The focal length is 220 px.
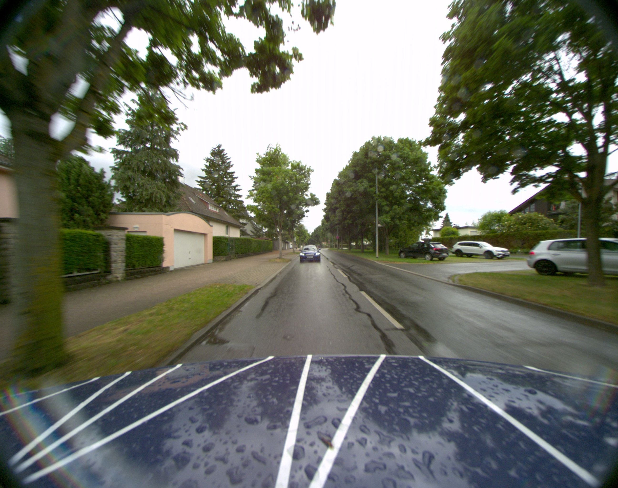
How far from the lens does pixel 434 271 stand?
11115 mm

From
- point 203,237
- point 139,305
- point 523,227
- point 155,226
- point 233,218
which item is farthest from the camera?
point 233,218

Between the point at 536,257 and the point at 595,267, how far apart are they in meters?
3.27

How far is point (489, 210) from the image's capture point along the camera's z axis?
1350 inches

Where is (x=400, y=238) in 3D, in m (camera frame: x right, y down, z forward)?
(11.75, -1.07, 28.22)

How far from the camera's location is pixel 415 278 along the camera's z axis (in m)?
9.34

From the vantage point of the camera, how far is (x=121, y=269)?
840 centimetres

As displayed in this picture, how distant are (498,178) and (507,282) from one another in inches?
158

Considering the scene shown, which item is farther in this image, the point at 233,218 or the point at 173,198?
the point at 233,218

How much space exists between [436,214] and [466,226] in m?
41.0

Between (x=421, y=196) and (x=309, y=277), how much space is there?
14047 millimetres

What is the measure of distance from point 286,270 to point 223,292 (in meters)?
6.85

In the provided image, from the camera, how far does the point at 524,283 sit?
7.32 meters

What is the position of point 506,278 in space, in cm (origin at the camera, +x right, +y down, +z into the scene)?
(751, 124, 829)

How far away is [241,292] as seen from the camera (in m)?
7.10

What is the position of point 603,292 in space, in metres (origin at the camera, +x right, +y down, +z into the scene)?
(7.83, 1.22, 5.80)

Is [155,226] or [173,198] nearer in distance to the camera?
[155,226]

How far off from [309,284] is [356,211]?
1496cm

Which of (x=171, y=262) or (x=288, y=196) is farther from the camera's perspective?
(x=288, y=196)

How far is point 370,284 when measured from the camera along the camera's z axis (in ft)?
27.4

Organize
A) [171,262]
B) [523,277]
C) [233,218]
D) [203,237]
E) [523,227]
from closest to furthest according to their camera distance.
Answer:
[523,277] → [171,262] → [203,237] → [523,227] → [233,218]

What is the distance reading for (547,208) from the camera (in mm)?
33811

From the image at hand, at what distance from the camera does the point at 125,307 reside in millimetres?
5502
